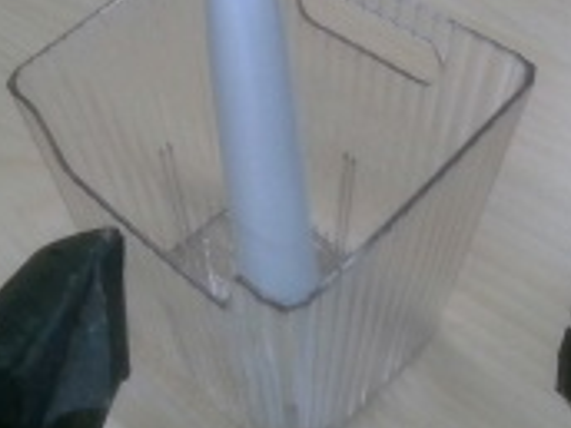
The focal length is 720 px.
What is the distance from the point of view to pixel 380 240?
0.507 feet

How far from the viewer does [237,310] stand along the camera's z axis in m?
0.161

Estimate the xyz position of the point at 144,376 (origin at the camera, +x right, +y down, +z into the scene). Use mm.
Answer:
(-50, 57, 253)

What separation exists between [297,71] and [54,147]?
0.285ft

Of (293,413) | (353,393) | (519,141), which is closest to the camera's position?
(293,413)

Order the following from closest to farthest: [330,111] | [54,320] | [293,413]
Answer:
[54,320] → [293,413] → [330,111]

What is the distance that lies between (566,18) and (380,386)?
0.243 metres

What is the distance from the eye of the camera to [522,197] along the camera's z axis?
0.302 meters

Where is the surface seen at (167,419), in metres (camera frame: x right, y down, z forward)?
(-0.040, 0.070, 0.242)

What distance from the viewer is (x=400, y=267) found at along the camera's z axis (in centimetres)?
17.7

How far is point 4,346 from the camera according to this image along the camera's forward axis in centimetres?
6.8

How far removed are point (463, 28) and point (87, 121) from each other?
0.113m

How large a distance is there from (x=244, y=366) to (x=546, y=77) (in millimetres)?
238

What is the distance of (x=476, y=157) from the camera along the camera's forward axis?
0.561ft

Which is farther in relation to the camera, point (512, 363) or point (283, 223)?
point (512, 363)

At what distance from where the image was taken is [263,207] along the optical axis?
0.208 m

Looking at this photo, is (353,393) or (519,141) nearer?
(353,393)

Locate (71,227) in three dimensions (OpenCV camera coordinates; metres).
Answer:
(-0.088, 0.006, 0.295)

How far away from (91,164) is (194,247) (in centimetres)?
7.0

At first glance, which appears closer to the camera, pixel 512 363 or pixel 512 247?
pixel 512 363

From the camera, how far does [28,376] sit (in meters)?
0.067

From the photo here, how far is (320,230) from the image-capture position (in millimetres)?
279

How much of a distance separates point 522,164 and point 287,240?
0.494 feet
